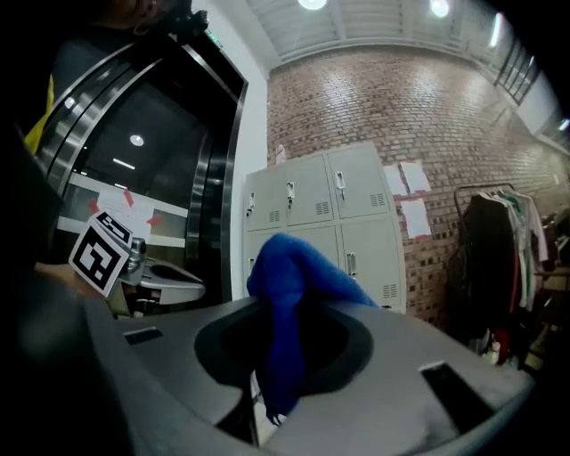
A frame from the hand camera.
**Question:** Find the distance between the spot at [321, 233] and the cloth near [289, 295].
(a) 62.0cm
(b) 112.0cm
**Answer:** (a) 62.0cm

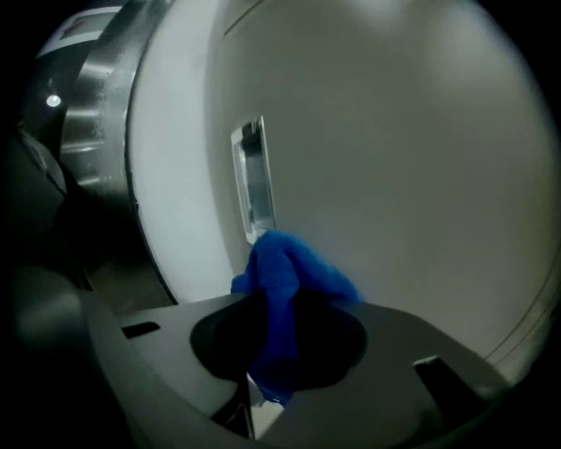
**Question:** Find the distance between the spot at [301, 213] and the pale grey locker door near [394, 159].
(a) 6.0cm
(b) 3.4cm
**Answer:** (a) 6.0cm

